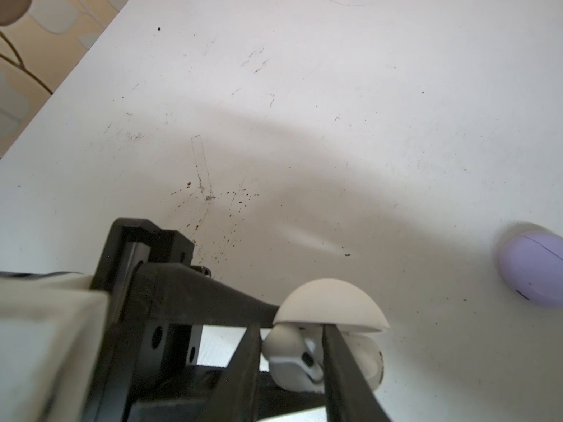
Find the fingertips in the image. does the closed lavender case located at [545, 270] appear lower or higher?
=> Higher.
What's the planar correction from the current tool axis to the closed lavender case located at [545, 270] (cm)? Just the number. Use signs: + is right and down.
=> 18.0, 2.8
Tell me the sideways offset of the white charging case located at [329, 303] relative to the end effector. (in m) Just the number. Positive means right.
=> 0.016
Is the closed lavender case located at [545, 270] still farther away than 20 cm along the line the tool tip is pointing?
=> No.
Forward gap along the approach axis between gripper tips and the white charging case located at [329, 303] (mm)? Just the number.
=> 6
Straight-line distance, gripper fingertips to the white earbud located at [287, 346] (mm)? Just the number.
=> 3
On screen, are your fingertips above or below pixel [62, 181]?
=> Below.
